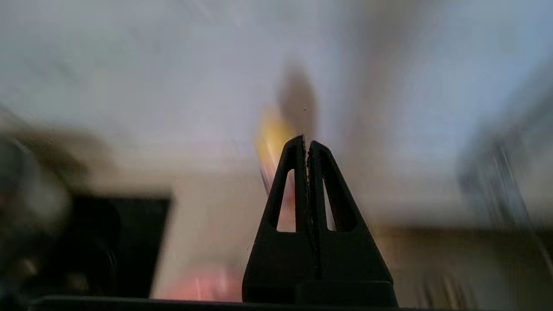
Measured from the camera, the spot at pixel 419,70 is 390 mm away.
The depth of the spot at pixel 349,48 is 373 mm.
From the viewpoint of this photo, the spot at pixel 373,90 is 422 mm away.
